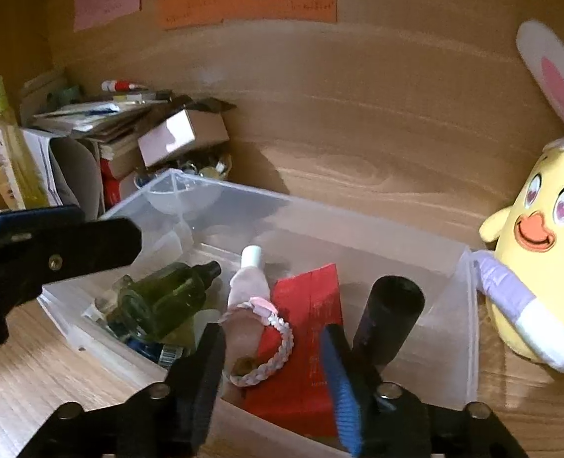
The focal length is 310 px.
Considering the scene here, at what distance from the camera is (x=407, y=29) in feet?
0.713

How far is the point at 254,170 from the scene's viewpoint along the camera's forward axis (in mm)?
359

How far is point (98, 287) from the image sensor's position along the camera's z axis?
202mm

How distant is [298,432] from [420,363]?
11.0 centimetres

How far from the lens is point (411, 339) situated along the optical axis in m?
0.213

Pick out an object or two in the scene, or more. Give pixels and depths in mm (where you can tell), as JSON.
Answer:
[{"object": "clear plastic bin", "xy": [467, 354]}, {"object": "red packet", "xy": [310, 300], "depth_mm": 209}, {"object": "green glass bottle", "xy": [161, 300]}, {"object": "black cylinder", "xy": [385, 319], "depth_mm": 124}, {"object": "pink-white braided bracelet", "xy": [273, 334]}, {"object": "white bottle", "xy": [248, 278], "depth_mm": 237}]

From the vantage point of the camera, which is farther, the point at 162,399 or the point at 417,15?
the point at 417,15

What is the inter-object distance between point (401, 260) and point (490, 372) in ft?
0.394

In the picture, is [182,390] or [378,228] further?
[378,228]

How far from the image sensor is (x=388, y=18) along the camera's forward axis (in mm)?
218

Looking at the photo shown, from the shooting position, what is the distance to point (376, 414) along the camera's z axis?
68 mm

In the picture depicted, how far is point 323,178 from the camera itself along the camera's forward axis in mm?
334

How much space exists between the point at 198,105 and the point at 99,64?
222mm

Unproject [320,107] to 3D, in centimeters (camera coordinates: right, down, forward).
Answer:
(3.9, -12.3, 29.3)

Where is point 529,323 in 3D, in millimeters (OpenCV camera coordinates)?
(153, 53, 136)

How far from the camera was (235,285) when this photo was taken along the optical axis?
0.233m

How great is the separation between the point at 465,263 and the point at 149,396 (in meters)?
0.195
